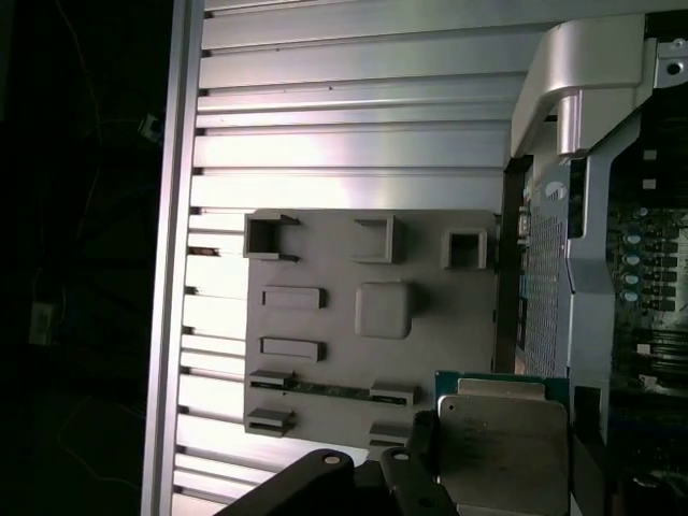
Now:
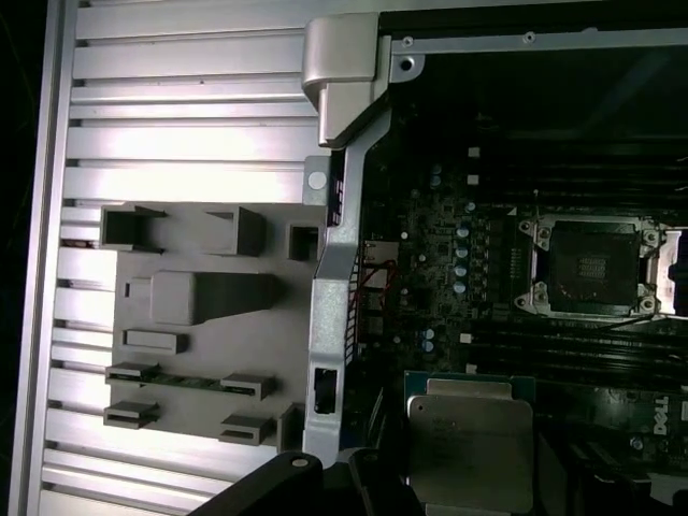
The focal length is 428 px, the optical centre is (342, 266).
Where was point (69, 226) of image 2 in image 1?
[195, 234]
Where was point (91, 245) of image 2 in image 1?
[217, 253]
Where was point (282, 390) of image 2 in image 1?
[426, 400]
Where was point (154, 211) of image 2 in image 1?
[291, 219]
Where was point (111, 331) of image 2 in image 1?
[242, 338]
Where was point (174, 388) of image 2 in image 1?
[318, 397]
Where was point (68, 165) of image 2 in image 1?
[193, 173]
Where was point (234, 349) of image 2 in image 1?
[377, 358]
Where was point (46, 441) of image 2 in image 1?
[176, 445]
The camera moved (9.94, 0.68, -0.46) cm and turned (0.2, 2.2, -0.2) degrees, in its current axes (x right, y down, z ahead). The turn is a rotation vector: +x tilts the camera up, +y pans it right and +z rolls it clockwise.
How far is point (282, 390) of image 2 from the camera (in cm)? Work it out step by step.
Match in image 1: (426, 400)
Lens distortion: small
With the camera's turn undone = (426, 400) rotated by (-0.2, -2.2, 0.2) degrees = (409, 401)
Shift in x = 409 − 282 = 127 px
Pixels from centre = 409 − 342 = 67 px
Depth = (focal length × move right − pixels from centre × move ahead) ÷ shift = (428 × 9.94 − 67 × (-0.46)) ÷ 127 = (4254.32 − (-30.82)) ÷ 127 = 4285.14 ÷ 127 = 33.7 cm
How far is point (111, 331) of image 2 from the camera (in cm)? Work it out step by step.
Match in image 1: (242, 338)
Lens distortion: small
With the camera's turn undone = (242, 338) rotated by (-0.2, -2.2, 0.2) degrees = (224, 340)
Shift in x = 224 − 111 = 113 px
Pixels from centre = 224 − 342 = -118 px
Depth = (focal length × move right − pixels from centre × move ahead) ÷ shift = (428 × 9.94 − (-118) × (-0.46)) ÷ 113 = (4254.32 − 54.28) ÷ 113 = 4200.04 ÷ 113 = 37.2 cm
